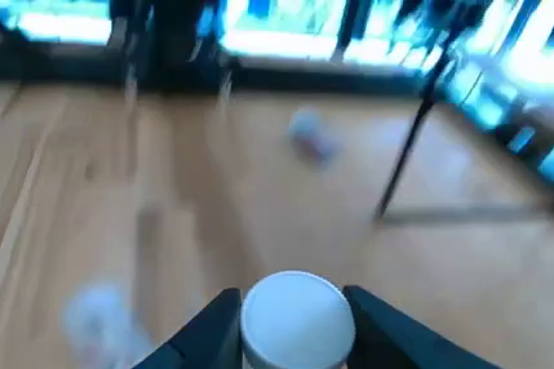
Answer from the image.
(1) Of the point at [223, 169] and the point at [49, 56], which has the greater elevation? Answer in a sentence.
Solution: The point at [49, 56] is higher.
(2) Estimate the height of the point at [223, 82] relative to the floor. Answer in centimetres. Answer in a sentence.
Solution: Its height is 1.6 cm.
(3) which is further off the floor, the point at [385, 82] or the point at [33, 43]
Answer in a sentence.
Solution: The point at [33, 43] is higher.
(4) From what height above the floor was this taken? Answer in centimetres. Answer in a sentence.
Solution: The camera is at 21.0 cm.
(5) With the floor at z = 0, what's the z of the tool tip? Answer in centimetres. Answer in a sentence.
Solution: The tips are 12.7 cm up.
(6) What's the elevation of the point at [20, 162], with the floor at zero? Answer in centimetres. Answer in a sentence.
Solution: It's 0.0 cm up.
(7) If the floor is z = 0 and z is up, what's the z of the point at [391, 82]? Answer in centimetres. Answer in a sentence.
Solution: Its height is 1.8 cm.
